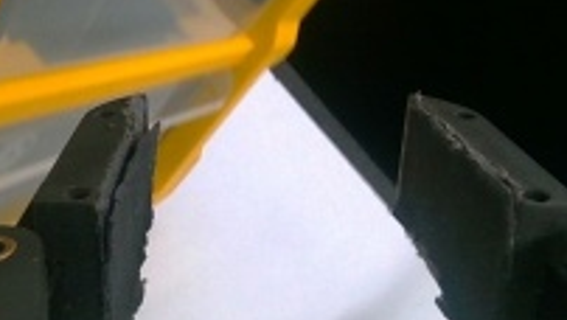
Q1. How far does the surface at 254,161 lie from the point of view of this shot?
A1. Depth: 0.377 m.

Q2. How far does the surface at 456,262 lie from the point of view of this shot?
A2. Depth: 0.092 m.

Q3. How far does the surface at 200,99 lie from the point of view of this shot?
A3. Depth: 0.232 m.

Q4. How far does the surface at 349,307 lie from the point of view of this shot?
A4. Depth: 0.352 m.

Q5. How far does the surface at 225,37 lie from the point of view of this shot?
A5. Depth: 0.224 m.

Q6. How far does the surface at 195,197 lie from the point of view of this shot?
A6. Depth: 0.332 m.

